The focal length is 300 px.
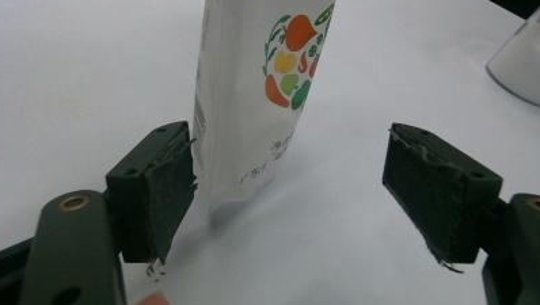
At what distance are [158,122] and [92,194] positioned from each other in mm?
97

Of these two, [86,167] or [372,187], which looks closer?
[86,167]

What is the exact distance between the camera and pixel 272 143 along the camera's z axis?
12.9 cm

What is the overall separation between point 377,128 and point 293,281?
0.409ft

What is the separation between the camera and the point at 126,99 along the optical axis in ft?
0.555

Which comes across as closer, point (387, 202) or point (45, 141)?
point (45, 141)

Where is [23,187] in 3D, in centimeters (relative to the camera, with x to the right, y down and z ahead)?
(-10.5, 1.5, 12.5)

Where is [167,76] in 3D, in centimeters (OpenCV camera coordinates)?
(-6.6, -4.9, 18.9)

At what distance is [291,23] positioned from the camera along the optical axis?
0.100 meters

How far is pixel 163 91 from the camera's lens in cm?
18.0

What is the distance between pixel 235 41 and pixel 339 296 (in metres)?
0.109

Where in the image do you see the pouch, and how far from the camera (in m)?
(267, 88), 0.108 m

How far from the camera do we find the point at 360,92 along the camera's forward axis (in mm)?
226

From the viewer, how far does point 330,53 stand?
256mm

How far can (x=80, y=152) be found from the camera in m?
0.141

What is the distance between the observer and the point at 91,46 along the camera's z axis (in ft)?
0.630

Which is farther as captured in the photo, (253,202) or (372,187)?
(372,187)
